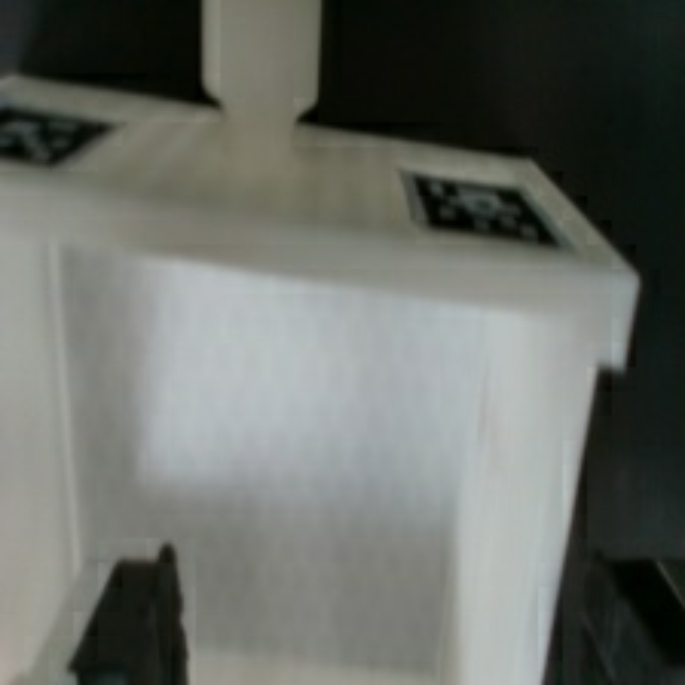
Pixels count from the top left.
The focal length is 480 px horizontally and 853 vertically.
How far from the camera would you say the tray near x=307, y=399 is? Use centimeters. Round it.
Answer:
12 cm, roughly.
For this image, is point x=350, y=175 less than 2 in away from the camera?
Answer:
no
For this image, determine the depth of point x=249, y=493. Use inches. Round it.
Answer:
Estimated at 5 in.
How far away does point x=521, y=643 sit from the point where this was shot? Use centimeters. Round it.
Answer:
Depth: 8 cm.
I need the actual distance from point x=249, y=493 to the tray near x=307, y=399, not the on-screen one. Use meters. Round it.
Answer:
Roughly 0.02 m in a straight line.
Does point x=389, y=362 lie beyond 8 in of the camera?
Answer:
no
